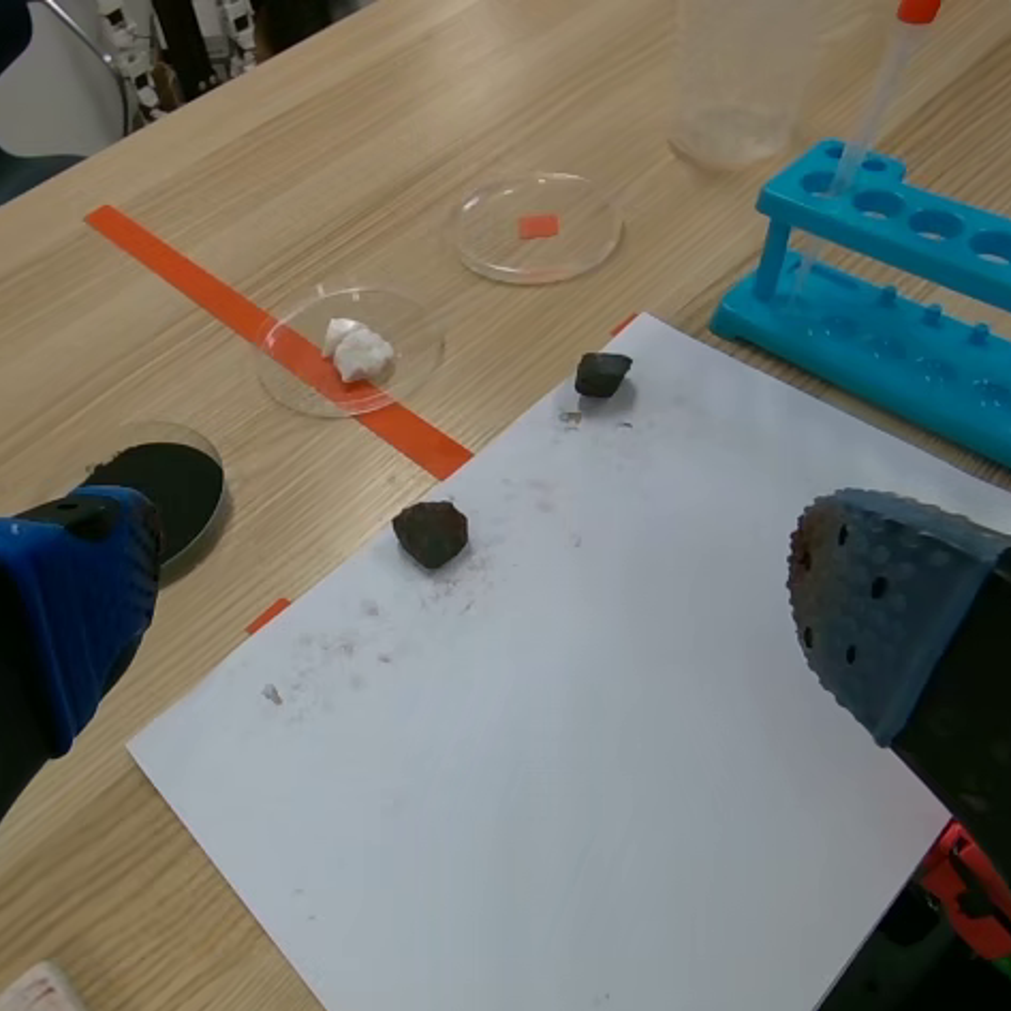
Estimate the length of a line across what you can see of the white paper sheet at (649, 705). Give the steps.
Actual size ~ 21.3 cm
Opposite edges: (458, 472), (854, 954)
Size in the image = sqrt((854 - 458)**2 + (954 - 472)**2) = 624 px
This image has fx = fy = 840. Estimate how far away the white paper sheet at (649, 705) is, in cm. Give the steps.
Depth = focal length * actual size / size in the image = 840 * 21.3 / 624 = 28.7 cm
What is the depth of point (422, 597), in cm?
32.1
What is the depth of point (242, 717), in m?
0.30
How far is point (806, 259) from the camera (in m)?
0.35
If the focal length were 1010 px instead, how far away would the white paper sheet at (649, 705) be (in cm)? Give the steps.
Depth = focal length * actual size / size in the image = 1010 * 21.3 / 624 = 34.5 cm
